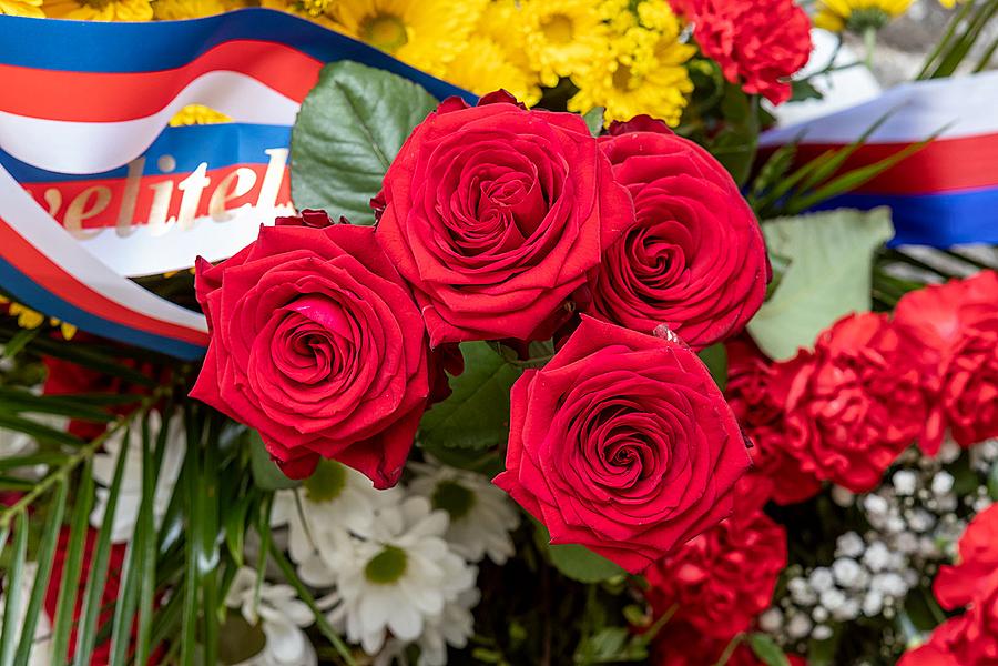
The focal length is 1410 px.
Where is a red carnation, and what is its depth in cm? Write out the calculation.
Pixel: (853, 400)
Edge pixels: (826, 477), (882, 315)
Apparent size = sqrt((882 - 826)**2 + (477 - 315)**2) = 171 px
Real size ~ 6.5 cm
Distance from the camera = focal length * real size / apparent size = 1410 * 6.5 / 171 = 53.6 cm
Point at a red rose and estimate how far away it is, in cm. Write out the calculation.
Pixel: (317, 349)
Edge pixels: (251, 244), (397, 480)
Apparent size = sqrt((397 - 251)**2 + (480 - 244)**2) = 278 px
Real size ~ 7.8 cm
Distance from the camera = focal length * real size / apparent size = 1410 * 7.8 / 278 = 39.6 cm
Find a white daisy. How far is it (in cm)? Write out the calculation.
Pixel: (397, 576)
Edge pixels: (349, 639), (445, 512)
Apparent size = sqrt((445 - 349)**2 + (639 - 512)**2) = 159 px
Real size ~ 6.6 cm
Distance from the camera = focal length * real size / apparent size = 1410 * 6.6 / 159 = 58.5 cm
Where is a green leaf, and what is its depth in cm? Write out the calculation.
Pixel: (352, 137)
Edge pixels: (313, 208), (386, 72)
Apparent size = sqrt((386 - 313)**2 + (208 - 72)**2) = 154 px
Real size ~ 5.2 cm
Distance from the camera = focal length * real size / apparent size = 1410 * 5.2 / 154 = 47.6 cm
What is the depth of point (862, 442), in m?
0.52
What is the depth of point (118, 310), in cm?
48.2
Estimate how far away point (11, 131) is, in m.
0.45
